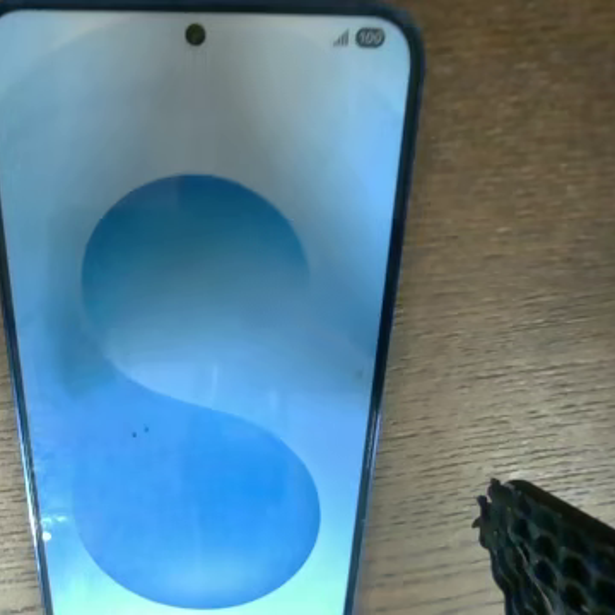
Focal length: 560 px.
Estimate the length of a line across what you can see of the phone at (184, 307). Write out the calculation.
True size ≈ 7.8 cm
Endpoints: (4, 307), (392, 307)
Size in pixels = 392 - 4 = 388 px
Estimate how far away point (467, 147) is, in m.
0.11
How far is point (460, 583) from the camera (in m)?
0.14
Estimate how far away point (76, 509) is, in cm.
12.8
